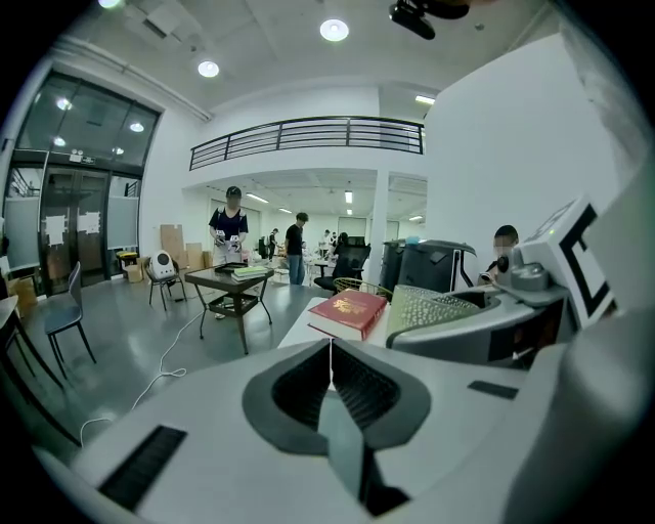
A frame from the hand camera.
The camera depth at the spot at pixel (x=359, y=226) is 6.02 meters.
The depth of the spot at pixel (x=391, y=174) is 2.53 meters.
Taking depth into account, the spot at pixel (x=234, y=181) and the spot at pixel (x=276, y=185) are 1.22 meters apart.
